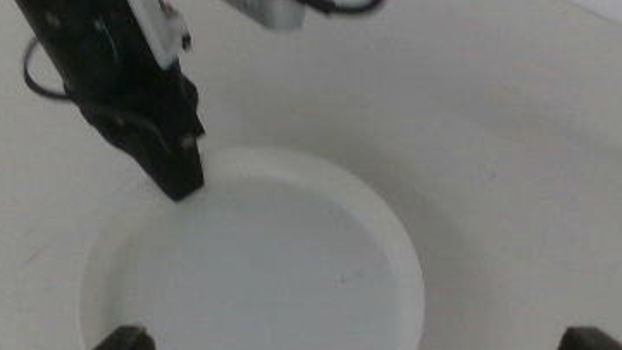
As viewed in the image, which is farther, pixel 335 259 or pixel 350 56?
pixel 350 56

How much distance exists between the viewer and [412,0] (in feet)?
2.210

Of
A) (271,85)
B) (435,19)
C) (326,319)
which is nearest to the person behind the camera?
(326,319)

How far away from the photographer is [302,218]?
51.0 cm

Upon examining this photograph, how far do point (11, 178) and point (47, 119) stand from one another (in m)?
0.059

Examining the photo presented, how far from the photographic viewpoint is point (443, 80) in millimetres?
607

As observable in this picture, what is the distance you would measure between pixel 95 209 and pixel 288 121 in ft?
0.502

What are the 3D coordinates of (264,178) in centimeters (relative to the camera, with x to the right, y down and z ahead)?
(-3.2, 0.2, 53.0)

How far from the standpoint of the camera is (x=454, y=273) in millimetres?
489

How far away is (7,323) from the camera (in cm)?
46.9

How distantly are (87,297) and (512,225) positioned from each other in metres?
0.274

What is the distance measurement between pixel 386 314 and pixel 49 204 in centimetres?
24.0

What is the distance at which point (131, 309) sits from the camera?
18.40 inches

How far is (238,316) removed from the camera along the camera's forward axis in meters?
0.465

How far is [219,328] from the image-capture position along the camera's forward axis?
1.508 feet

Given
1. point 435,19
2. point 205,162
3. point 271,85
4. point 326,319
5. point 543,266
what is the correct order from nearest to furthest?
point 326,319
point 543,266
point 205,162
point 271,85
point 435,19

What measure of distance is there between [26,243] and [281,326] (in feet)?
0.589

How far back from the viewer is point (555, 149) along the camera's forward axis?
55.8cm

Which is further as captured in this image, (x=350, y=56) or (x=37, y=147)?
(x=350, y=56)

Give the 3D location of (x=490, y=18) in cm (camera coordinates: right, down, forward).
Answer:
(15.1, -13.2, 65.7)

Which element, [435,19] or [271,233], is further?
[435,19]

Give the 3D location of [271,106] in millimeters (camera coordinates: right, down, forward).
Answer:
(-30, -52, 590)

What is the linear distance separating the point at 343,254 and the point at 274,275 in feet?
0.150
